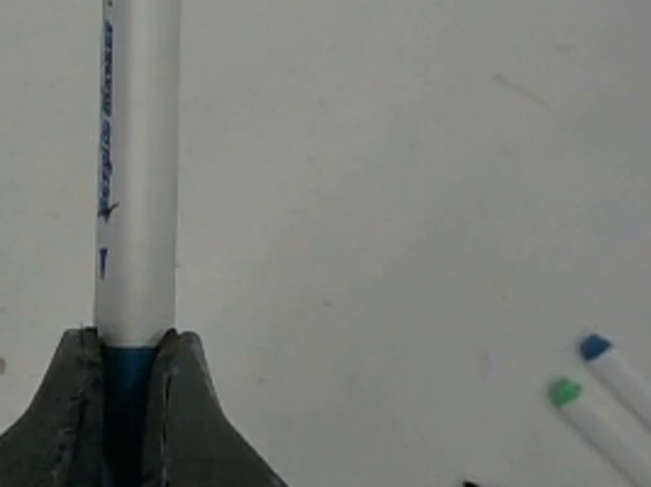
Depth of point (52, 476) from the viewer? 9.1 centimetres
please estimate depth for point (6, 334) 33.9 centimetres
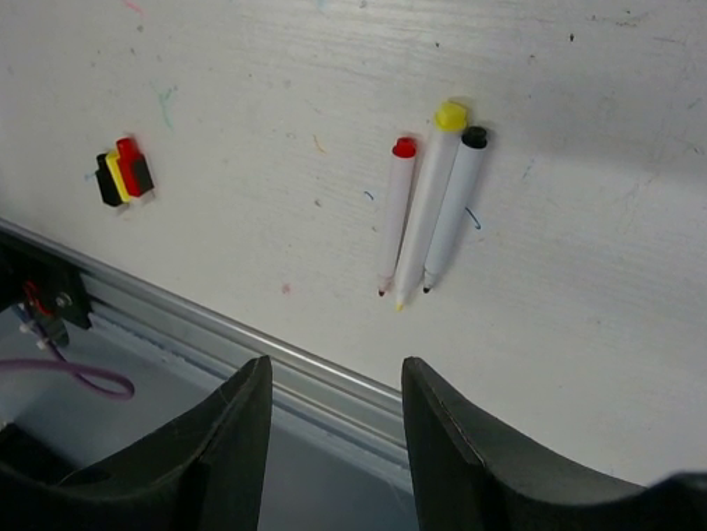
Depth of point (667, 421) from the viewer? 24.2 centimetres
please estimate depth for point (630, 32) 16.6 centimetres
